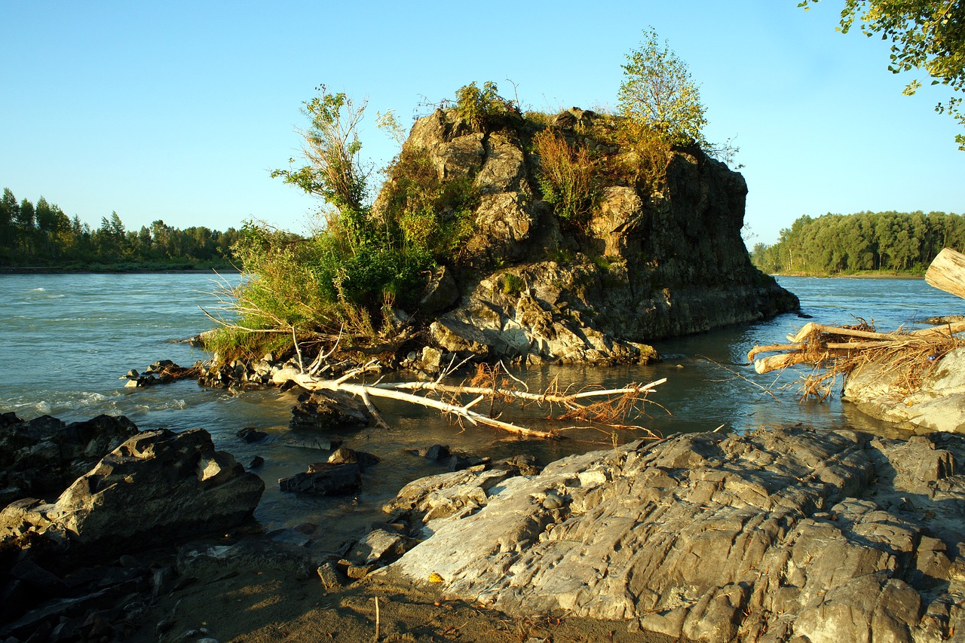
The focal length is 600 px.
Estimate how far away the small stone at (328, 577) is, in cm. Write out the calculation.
Edge pixels: (321, 564), (337, 587)
Physical size ≈ 25.0 cm
Size in pixels = sqrt((337 - 321)^2 + (587 - 564)^2) = 28 px
Depth = focal length * physical size / size in pixels = 600 * 25.0 / 28 = 535.7 cm
